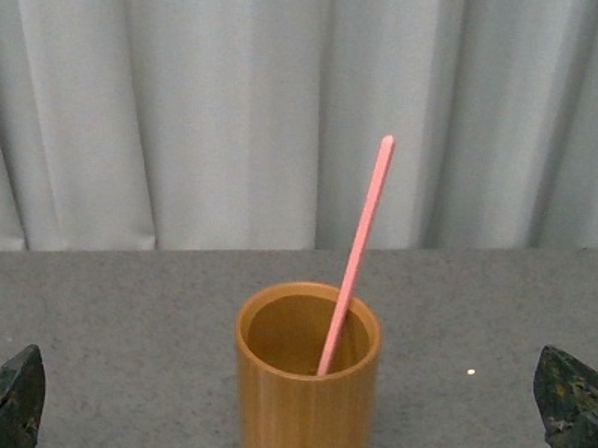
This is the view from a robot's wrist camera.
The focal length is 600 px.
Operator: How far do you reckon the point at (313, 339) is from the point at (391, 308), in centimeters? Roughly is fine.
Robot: About 19 cm
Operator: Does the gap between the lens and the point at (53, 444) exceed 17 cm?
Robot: Yes
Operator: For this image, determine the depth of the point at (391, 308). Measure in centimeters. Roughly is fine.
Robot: About 55 cm
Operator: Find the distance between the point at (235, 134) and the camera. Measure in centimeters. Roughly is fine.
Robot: About 56 cm
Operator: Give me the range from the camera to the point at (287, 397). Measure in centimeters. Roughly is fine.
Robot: About 31 cm
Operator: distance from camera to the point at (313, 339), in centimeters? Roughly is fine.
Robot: About 38 cm
